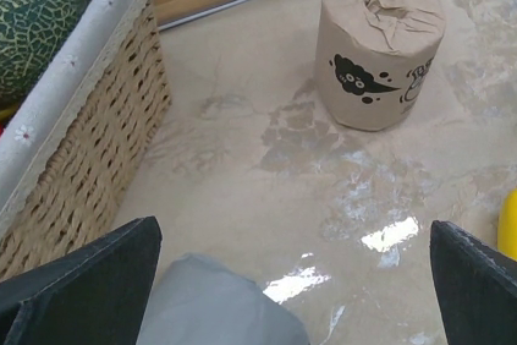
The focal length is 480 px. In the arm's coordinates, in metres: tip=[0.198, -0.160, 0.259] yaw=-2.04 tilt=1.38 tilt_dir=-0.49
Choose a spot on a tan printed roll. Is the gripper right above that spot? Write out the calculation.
Tan printed roll: pixel (380, 51)
Spot straight below the gripper: (272, 327)
Gap right in the image ~ 0.075 m
Gap up in the image ~ 0.204 m
Image right, in the arm's axes = (cos(yaw), sin(yaw)) = (cos(-2.04), sin(-2.04)) = (-0.452, -0.892)
Image up, in the arm's axes = (-sin(yaw), cos(yaw)) = (0.892, -0.452)
Move = gap right * image right + gap up * image up = 0.075 * (-0.452, -0.892) + 0.204 * (0.892, -0.452) = (0.148, -0.159) m
Goal = tip + move = (0.198, -0.160) + (0.148, -0.159) = (0.346, -0.319) m
Distance to move = sqrt(0.148**2 + (-0.159)**2) = 0.217 m
Lined up (within 0.02 m)? 0.217 >= 0.02, so no
